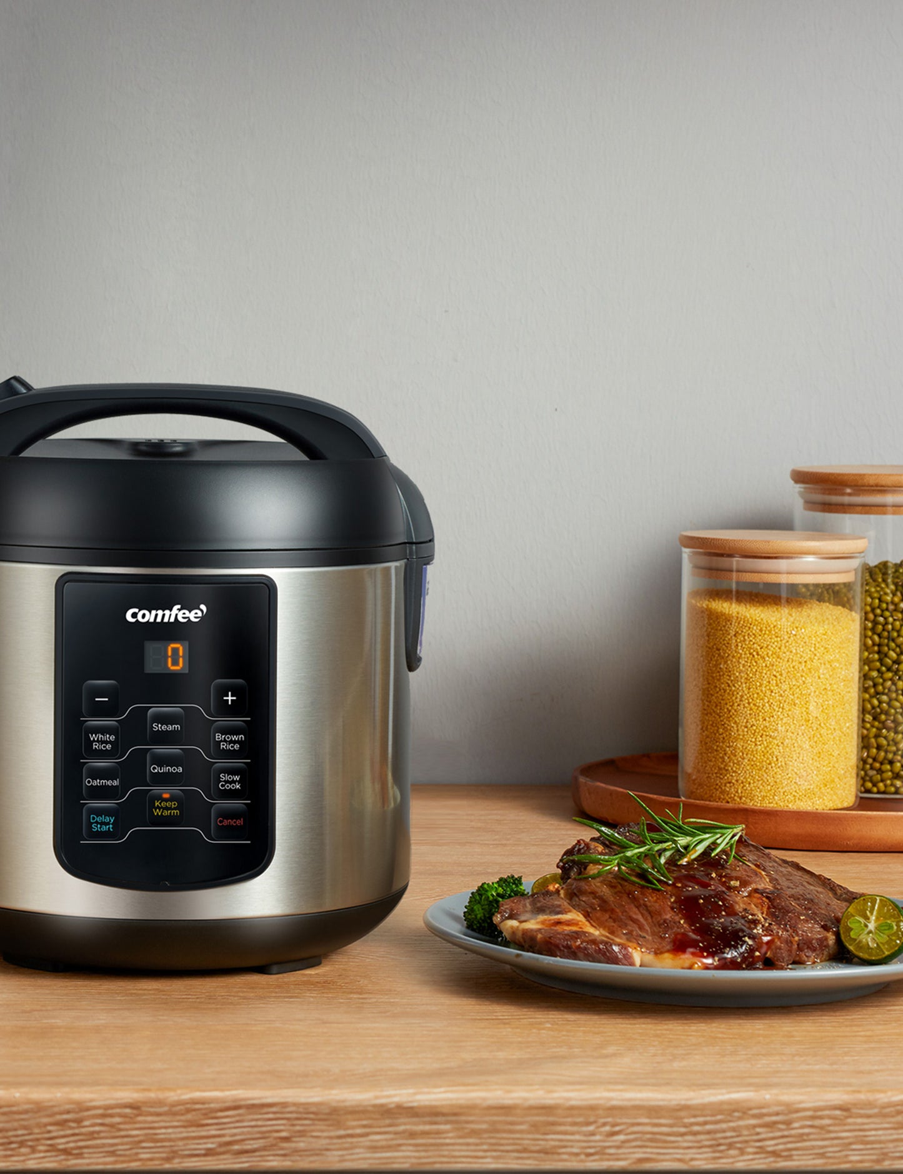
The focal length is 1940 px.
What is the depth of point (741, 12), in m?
1.33
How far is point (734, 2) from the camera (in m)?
1.33
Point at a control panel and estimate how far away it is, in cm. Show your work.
Location: (165, 729)
Edge pixels: (162, 889), (167, 577)
Apparent span = sqrt((167 - 162)^2 + (889 - 577)^2) = 312 px
Real span: about 13.8 cm
Distance = focal length * real span / apparent span = 1940 * 13.8 / 312 = 85.8 cm
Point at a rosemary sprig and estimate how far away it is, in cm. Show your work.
Location: (659, 845)
Edge pixels: (570, 860), (741, 831)
Apparent span = sqrt((741 - 570)^2 + (860 - 831)^2) = 173 px
Real span: about 8.3 cm
Distance = focal length * real span / apparent span = 1940 * 8.3 / 173 = 93.1 cm
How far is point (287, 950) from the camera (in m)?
0.87
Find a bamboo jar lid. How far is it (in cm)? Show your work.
Location: (772, 543)
Edge pixels: (680, 539), (868, 543)
Apparent span = sqrt((868 - 680)^2 + (543 - 539)^2) = 188 px
Real span: about 11.4 cm
Distance = focal length * real span / apparent span = 1940 * 11.4 / 188 = 117.6 cm
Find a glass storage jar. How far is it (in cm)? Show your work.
Location: (769, 668)
Edge pixels: (769, 532), (769, 806)
Apparent span = 806 - 532 = 274 px
Real span: about 16.6 cm
Distance = focal length * real span / apparent span = 1940 * 16.6 / 274 = 117.5 cm
